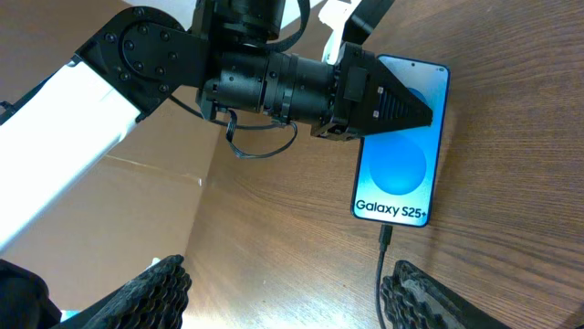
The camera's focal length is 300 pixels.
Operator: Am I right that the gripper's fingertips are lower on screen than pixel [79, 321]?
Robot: No
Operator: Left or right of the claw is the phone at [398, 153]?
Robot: Right
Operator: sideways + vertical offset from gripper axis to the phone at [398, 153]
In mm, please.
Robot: Right: 101 mm, then down: 36 mm
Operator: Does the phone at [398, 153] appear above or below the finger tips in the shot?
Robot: Above
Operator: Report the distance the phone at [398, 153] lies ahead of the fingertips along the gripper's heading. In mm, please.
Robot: Approx. 185 mm
